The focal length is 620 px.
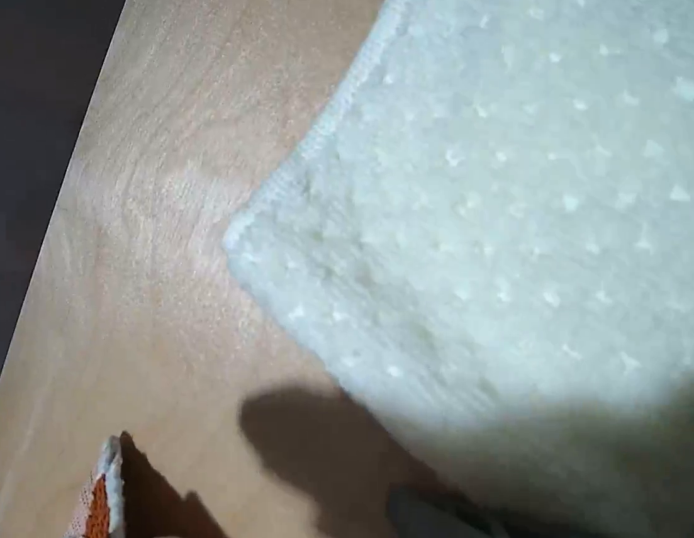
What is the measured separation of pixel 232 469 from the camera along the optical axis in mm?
156

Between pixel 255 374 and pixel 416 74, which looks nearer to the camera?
pixel 416 74

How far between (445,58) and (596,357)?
0.059 m

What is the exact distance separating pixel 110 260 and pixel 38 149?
25.25 inches

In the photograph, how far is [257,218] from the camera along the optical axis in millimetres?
130

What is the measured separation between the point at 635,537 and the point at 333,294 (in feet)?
0.209

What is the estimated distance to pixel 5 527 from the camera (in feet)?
0.820

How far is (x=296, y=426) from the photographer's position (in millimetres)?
145

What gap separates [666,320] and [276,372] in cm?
8.7

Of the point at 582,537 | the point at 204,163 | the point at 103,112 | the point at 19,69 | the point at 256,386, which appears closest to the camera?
the point at 582,537

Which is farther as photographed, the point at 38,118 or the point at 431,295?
the point at 38,118

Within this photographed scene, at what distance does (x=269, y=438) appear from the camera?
15.0 centimetres

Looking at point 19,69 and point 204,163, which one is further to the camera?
point 19,69

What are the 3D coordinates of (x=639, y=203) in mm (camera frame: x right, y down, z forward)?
(42, -10, 95)

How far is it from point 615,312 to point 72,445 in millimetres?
195

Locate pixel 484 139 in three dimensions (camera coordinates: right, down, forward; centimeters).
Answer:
(2.4, -2.2, 11.2)

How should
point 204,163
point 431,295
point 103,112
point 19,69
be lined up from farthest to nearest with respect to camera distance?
point 19,69 > point 103,112 > point 204,163 > point 431,295

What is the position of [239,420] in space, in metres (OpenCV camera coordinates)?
(-0.026, 0.039, 0.157)

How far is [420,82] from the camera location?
122mm

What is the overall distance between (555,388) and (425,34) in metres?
0.069

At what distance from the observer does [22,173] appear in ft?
2.448

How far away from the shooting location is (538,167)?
106 mm

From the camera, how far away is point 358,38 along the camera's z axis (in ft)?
0.483
